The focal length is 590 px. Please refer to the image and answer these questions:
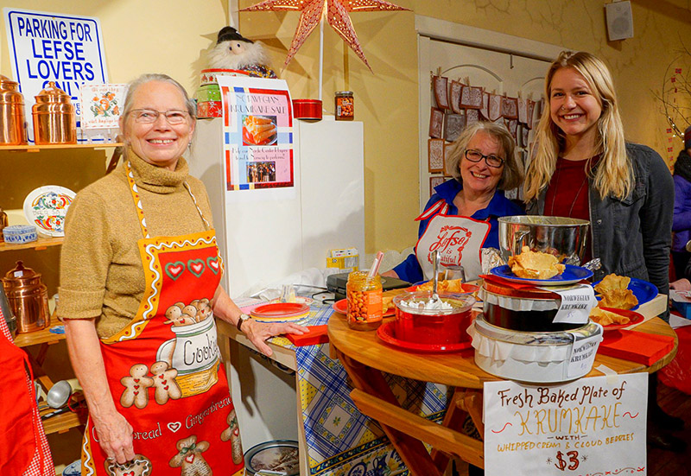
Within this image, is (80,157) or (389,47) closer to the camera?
(80,157)

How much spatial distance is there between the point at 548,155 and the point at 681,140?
5598 millimetres

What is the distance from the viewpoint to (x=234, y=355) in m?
2.46

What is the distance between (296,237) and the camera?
264 cm

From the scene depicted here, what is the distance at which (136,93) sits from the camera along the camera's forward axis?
173cm

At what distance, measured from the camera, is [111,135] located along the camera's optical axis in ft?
7.18

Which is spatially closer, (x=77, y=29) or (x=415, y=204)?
(x=77, y=29)

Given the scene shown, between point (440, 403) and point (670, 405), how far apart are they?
1860mm

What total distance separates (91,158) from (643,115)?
18.1 ft

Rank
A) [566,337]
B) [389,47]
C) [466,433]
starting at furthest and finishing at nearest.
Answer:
[389,47] → [466,433] → [566,337]

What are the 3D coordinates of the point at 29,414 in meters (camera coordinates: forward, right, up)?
(1.58, -0.84, -0.47)

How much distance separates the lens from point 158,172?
1735 millimetres

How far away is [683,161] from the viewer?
160 inches

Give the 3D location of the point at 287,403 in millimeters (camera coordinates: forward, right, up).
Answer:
(2643, -261, -739)

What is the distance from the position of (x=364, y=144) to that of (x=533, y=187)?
4.50 feet

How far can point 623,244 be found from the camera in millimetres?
2025

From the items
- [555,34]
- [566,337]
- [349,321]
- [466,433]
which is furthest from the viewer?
[555,34]

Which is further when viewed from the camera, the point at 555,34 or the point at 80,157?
the point at 555,34

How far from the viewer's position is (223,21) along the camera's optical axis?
9.02 ft

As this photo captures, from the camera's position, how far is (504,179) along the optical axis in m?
2.46

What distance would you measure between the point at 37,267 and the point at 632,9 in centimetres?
563

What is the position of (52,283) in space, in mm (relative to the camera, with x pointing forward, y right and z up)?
(2357, -1172, -183)

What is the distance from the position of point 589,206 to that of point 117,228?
1546 mm
